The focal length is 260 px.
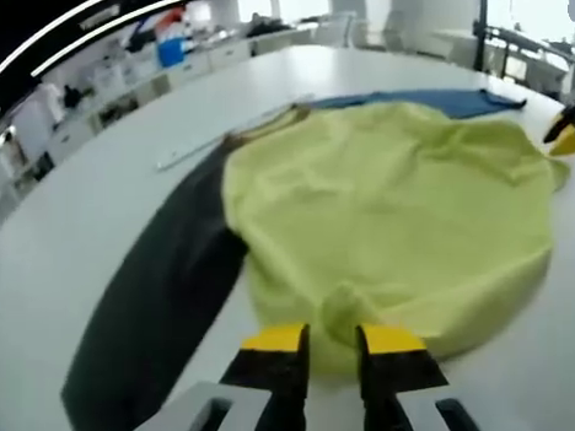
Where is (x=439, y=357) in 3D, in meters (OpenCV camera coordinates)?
(0.078, 0.078, 0.107)

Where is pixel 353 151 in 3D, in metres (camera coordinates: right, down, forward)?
(0.067, -0.066, 0.258)

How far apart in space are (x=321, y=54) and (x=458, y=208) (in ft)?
2.447

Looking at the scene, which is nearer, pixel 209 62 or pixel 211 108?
pixel 211 108

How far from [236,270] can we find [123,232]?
16.5 centimetres

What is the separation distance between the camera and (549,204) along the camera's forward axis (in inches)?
5.92

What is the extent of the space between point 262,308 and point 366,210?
0.351 ft

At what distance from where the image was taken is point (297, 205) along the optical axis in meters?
0.214

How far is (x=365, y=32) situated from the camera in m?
2.907

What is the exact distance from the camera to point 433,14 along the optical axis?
282.3 cm

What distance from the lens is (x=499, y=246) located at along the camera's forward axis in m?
0.142

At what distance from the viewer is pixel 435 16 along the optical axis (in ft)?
9.246

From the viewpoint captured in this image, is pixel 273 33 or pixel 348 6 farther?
pixel 348 6

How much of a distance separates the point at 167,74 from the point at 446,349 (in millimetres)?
2270

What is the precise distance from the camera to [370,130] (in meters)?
0.284

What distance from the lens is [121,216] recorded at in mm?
275

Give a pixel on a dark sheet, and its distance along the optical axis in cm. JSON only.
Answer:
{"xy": [161, 296], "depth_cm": 17.9}

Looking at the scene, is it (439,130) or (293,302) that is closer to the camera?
(293,302)
